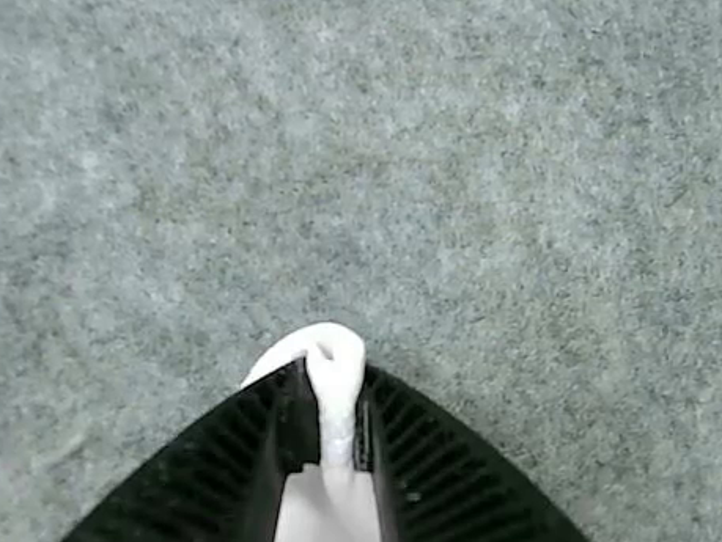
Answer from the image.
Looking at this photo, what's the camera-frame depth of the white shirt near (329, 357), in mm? 137 mm.
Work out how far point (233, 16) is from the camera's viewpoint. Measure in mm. 154 mm.
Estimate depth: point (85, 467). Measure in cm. 13.5 cm.
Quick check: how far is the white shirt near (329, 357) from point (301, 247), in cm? 2.6 cm.
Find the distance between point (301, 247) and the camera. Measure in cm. 15.0 cm.
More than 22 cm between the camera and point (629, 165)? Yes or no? No.
